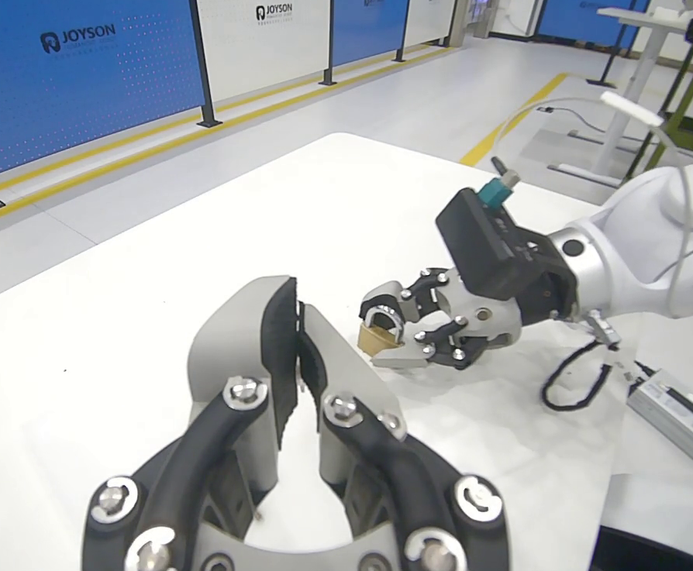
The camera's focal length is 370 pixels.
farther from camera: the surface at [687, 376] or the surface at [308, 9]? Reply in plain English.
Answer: As for the surface at [687, 376] and the surface at [308, 9], the farther away is the surface at [308, 9].
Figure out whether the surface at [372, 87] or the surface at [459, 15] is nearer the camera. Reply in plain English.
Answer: From the camera's viewpoint, the closer of the surface at [459, 15] and the surface at [372, 87] is the surface at [372, 87].
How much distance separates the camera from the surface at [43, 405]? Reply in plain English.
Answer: The camera is separated from the surface at [43, 405] by 28.5 cm.
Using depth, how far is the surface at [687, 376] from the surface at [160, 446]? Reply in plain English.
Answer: In the real scene, the surface at [687, 376] and the surface at [160, 446] are separated by 147.0 cm, point to point.
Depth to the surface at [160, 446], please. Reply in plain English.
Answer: The surface at [160, 446] sits 26.9 cm from the camera.
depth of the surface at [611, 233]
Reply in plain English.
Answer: The camera is separated from the surface at [611, 233] by 28.3 cm.
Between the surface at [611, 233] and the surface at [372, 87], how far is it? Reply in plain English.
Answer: The actual distance between the surface at [372, 87] and the surface at [611, 233] is close to 348.6 cm.
